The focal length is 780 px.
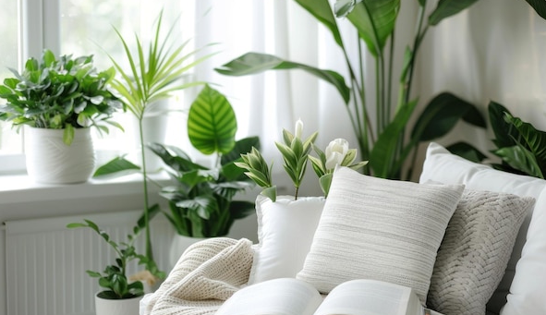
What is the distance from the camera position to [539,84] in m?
3.17

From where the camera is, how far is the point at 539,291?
1.78 meters

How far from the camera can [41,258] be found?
2997mm

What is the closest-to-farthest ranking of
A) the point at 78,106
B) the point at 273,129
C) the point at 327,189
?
the point at 327,189 < the point at 78,106 < the point at 273,129

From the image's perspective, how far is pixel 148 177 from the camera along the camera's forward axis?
316cm

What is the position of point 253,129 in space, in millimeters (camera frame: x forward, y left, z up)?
(3320, 83, 119)

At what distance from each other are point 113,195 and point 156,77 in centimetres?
52

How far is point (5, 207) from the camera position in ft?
9.69

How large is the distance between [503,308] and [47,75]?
1776mm

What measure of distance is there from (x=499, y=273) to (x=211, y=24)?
1767 mm

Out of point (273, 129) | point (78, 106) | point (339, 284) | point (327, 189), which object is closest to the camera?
point (339, 284)

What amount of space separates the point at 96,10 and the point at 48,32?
0.74ft

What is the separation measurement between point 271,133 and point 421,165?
2.97ft

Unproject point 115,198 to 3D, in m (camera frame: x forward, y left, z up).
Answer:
(3.20, 0.65, -0.17)

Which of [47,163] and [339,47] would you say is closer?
[47,163]

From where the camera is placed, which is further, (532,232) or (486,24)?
(486,24)

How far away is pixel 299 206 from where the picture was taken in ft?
7.20

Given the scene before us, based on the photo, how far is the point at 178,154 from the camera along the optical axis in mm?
3143

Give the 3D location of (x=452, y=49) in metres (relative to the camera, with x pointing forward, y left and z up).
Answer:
(3.64, -0.84, 0.51)

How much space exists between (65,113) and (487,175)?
153 centimetres

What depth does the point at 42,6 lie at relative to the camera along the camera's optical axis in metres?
3.15

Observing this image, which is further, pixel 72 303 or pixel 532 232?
pixel 72 303

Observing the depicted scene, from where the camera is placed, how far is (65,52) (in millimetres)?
3226
